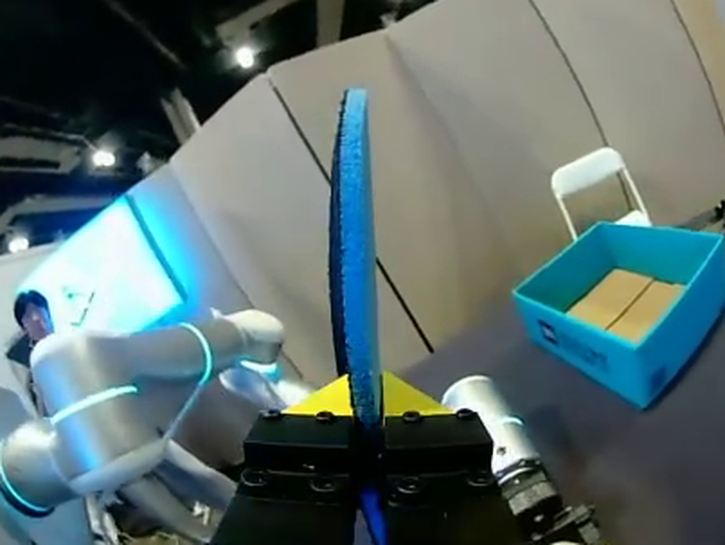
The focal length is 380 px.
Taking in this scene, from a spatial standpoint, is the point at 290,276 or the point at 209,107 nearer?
the point at 290,276

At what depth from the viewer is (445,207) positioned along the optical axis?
187.3 centimetres

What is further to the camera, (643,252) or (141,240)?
(141,240)

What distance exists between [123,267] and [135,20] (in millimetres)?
3522

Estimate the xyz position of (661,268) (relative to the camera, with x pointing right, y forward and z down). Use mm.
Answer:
(640, 631, 10)

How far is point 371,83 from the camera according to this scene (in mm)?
1690

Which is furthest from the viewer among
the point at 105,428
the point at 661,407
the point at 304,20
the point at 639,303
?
the point at 304,20

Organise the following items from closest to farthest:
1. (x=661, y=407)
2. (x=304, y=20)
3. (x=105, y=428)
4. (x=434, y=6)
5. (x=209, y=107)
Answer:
(x=105, y=428) < (x=661, y=407) < (x=434, y=6) < (x=304, y=20) < (x=209, y=107)

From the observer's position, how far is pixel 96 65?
11.090ft

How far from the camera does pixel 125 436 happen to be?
0.33 metres

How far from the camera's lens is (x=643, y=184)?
1678 mm

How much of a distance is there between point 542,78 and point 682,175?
3.309 feet

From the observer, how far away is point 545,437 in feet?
1.79

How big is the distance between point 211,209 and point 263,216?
341 millimetres

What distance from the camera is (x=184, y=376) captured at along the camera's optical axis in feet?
1.59

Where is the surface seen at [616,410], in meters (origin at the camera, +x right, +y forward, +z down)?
(0.412, 0.493, 0.240)

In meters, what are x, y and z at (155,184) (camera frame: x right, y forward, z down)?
(-1.153, 1.839, -0.464)

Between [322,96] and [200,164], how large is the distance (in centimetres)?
74.4

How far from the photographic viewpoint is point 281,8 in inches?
169.72

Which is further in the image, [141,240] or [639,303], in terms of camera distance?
[141,240]

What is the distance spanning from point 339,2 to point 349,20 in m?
0.40

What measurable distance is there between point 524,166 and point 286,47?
4.67 meters

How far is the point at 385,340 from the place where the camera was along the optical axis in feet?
6.09
